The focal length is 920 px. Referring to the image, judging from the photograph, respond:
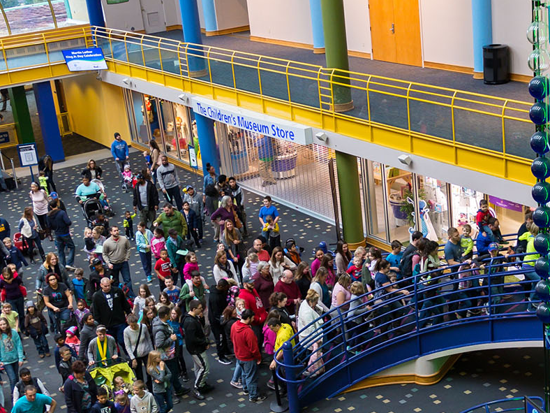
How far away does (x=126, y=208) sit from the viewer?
911 inches

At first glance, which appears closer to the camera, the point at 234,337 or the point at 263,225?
the point at 234,337

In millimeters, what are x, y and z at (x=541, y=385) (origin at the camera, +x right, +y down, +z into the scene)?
(3787, 2539, 12721)

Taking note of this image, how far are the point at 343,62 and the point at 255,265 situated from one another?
5537 mm

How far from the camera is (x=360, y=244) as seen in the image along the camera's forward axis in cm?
1930

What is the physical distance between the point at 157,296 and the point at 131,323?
9.81 feet

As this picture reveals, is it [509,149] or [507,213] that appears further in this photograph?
[507,213]

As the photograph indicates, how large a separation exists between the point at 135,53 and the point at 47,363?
12.9 metres

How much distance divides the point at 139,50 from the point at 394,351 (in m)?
15.2

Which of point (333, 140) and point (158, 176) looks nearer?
point (333, 140)

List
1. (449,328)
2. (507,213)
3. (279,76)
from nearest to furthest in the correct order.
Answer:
1. (449,328)
2. (507,213)
3. (279,76)

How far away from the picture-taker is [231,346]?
14.6 meters

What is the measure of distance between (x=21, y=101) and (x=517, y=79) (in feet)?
53.0

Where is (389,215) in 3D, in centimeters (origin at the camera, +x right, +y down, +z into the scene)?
(241, 19, 1914)

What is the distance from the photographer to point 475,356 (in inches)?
549

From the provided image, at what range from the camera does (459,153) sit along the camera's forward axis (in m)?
15.0

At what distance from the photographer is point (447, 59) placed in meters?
21.4

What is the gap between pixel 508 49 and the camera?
19.5 meters

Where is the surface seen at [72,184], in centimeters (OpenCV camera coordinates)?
(-566, -61, 2633)

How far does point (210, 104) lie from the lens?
2204cm

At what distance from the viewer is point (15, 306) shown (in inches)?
619

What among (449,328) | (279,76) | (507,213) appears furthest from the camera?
(279,76)

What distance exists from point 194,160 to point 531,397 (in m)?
17.0
